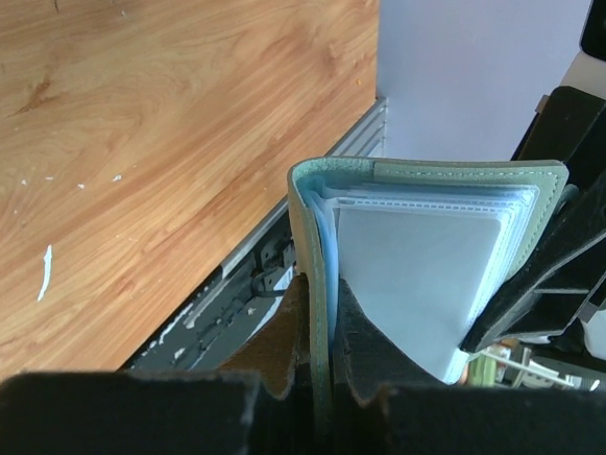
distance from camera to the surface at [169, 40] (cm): 30.5
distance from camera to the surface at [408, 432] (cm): 3.1
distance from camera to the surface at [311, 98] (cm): 50.9
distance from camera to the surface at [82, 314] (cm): 30.3
